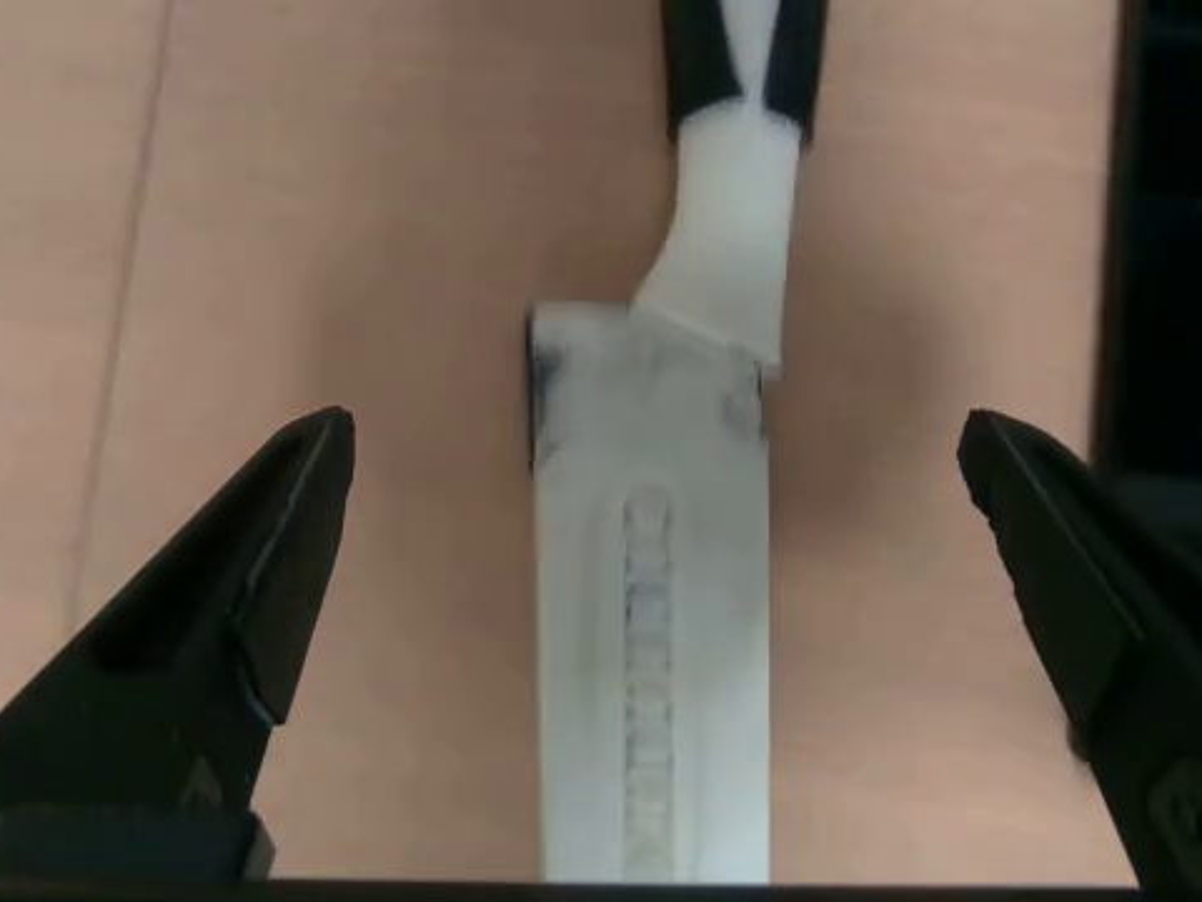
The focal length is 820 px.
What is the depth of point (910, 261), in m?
0.174
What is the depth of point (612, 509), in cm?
15.7
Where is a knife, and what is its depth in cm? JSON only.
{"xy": [652, 677], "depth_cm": 15.2}
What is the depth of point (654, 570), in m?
0.153
